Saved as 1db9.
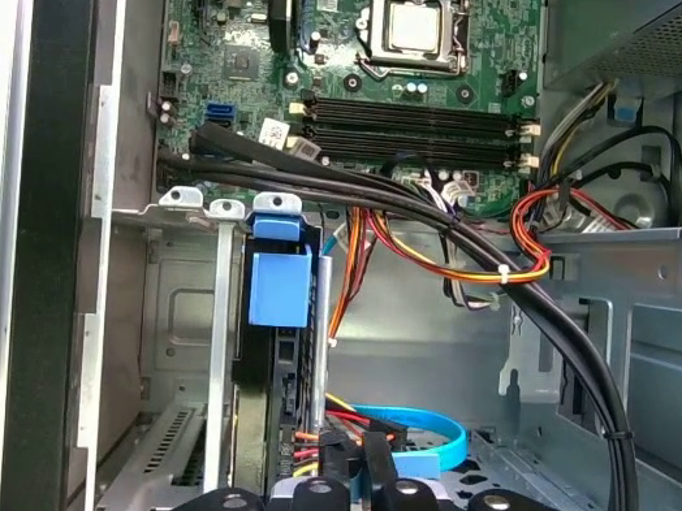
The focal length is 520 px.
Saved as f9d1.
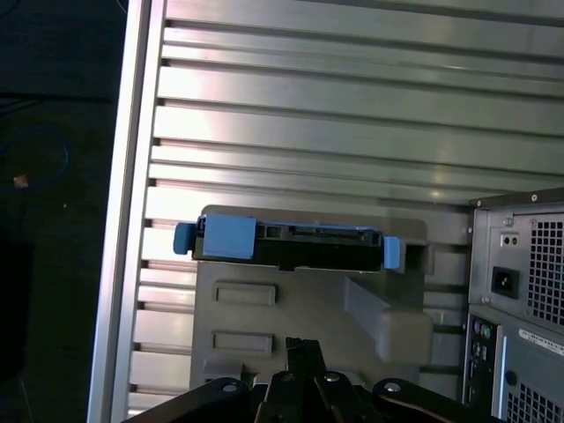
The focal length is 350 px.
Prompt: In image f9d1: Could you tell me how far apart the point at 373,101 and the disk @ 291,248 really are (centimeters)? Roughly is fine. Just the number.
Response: 23

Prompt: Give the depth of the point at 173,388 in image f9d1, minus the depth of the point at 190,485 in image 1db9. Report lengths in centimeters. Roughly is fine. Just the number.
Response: 11

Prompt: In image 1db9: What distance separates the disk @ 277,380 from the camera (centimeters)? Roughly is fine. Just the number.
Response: 19

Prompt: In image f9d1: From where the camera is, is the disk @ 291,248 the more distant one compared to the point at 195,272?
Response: no

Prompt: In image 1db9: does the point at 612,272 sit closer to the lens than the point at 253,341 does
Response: no

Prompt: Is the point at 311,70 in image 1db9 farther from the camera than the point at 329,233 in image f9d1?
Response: yes

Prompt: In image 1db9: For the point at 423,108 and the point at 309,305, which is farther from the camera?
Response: point at 423,108

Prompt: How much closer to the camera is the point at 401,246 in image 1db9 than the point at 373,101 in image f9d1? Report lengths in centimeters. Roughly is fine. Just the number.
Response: 8

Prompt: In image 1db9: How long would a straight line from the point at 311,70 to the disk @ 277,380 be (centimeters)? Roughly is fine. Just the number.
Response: 21

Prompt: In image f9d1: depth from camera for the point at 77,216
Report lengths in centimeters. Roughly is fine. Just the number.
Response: 114

